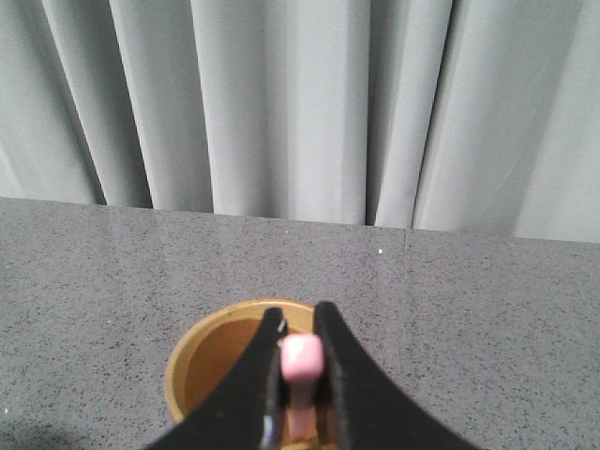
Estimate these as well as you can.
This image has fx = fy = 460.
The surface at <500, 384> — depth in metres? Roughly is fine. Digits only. 0.34
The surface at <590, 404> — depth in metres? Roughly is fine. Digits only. 0.32
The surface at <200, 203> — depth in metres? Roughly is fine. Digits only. 0.61
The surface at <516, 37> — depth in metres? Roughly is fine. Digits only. 0.42
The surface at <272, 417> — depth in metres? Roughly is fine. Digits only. 0.07
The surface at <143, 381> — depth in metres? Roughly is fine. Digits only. 0.35
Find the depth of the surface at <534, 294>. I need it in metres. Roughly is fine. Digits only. 0.42
